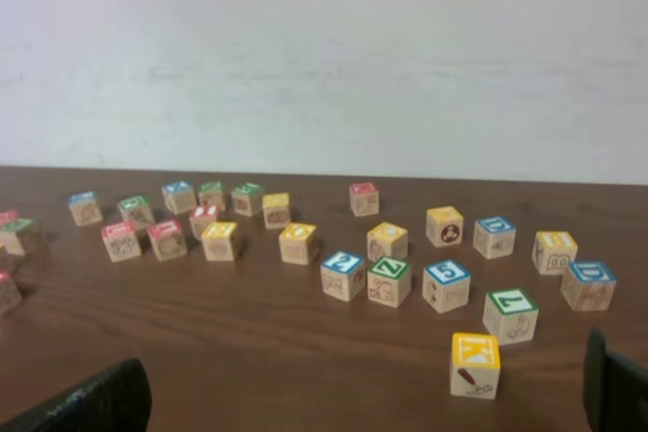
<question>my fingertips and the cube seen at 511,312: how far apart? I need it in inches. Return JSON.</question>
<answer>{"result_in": 10.1}</answer>
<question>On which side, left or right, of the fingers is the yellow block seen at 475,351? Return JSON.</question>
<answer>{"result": "right"}</answer>
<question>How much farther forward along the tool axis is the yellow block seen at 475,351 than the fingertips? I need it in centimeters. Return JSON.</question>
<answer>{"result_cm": 16.3}</answer>
